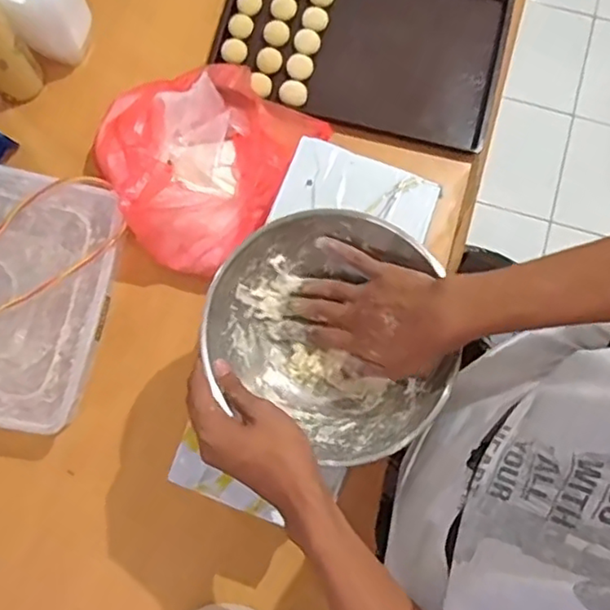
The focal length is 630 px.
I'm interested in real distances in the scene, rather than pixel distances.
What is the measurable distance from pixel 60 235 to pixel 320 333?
1.113 feet

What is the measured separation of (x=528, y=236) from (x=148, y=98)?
1.15 m

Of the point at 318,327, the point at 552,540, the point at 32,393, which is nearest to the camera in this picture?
the point at 552,540

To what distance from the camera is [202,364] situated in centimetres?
52.7

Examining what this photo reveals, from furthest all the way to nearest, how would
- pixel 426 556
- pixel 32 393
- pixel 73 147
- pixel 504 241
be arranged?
1. pixel 504 241
2. pixel 73 147
3. pixel 32 393
4. pixel 426 556

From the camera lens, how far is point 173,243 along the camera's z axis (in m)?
0.72

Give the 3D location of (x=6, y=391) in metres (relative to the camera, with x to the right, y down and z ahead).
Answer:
(-0.322, 0.094, 0.676)

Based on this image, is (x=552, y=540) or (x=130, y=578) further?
(x=130, y=578)

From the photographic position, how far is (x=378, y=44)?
86.4 cm

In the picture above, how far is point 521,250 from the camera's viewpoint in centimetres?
160.0

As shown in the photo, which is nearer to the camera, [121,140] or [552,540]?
[552,540]

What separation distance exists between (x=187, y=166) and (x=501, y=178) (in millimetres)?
1167

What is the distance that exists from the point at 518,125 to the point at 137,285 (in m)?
1.27

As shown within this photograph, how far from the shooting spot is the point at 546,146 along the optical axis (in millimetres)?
1679

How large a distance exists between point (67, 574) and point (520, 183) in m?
1.46

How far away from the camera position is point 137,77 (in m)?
0.85

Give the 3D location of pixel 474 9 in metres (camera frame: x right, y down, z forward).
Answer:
(0.232, -0.405, 0.857)

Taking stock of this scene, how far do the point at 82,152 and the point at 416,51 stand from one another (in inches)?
18.41

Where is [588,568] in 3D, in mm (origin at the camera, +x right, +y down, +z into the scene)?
(136, 126, 299)

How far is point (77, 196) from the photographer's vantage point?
71.7 cm

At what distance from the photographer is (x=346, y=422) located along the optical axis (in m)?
0.58

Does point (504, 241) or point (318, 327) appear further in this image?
point (504, 241)

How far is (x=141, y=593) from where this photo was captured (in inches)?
27.43
